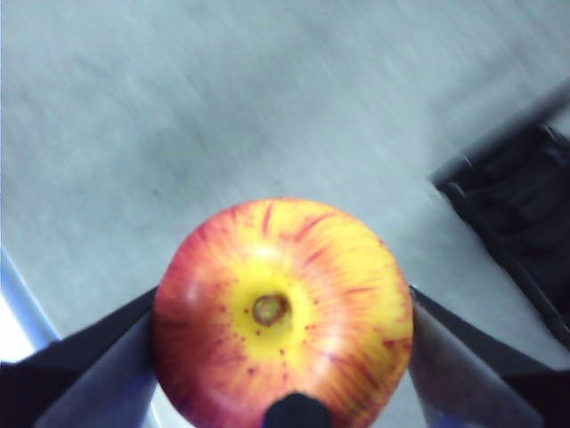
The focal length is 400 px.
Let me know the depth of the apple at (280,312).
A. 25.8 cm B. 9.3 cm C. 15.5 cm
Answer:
B
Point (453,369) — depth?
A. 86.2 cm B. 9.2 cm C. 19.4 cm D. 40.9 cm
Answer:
B
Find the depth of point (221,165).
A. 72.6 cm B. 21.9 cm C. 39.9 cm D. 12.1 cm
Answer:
C
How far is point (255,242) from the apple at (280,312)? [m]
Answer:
0.017 m
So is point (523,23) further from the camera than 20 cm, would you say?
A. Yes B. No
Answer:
A
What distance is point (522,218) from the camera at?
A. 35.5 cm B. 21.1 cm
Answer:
A
